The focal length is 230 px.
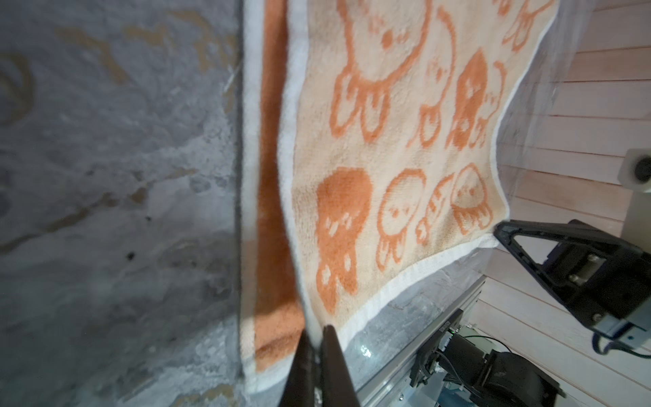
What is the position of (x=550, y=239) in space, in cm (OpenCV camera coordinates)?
(20.7, 2.5, 20.3)

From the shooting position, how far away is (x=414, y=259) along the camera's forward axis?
190 millimetres

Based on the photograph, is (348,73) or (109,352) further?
(348,73)

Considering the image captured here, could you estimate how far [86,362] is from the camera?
0.067 m

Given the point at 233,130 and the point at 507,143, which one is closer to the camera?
the point at 233,130

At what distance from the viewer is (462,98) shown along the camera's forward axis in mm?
162

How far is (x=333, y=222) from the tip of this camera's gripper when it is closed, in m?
0.049

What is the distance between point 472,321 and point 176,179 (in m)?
0.843

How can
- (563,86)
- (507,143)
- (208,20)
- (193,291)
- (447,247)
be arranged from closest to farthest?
(208,20) < (193,291) < (447,247) < (507,143) < (563,86)

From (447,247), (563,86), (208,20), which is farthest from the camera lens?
(563,86)

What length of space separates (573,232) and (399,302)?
0.162m

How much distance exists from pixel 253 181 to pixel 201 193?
0.67 inches

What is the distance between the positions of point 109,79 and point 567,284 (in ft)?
1.047

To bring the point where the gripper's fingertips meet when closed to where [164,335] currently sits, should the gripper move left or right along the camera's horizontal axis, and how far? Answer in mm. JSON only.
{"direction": "left", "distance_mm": 53}

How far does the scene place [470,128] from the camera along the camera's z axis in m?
0.188

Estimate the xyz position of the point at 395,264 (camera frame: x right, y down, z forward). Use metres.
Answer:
(0.057, 0.039, 0.171)

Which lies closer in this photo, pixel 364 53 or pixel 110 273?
pixel 110 273

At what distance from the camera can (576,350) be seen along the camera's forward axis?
20.61 inches

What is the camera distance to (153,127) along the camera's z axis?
60mm

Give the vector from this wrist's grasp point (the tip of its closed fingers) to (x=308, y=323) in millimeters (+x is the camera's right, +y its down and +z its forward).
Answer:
(-4, -7, 1)

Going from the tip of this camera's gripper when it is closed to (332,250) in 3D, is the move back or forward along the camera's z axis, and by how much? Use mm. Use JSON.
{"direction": "forward", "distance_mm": 25}

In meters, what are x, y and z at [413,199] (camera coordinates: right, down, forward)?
(0.066, -0.006, 0.160)

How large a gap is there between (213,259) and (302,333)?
0.043m

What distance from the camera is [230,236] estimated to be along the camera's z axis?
0.084 metres

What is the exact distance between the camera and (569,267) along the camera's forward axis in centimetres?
20.3

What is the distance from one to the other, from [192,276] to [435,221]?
18.9 centimetres

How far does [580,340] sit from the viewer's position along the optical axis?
20.41 inches
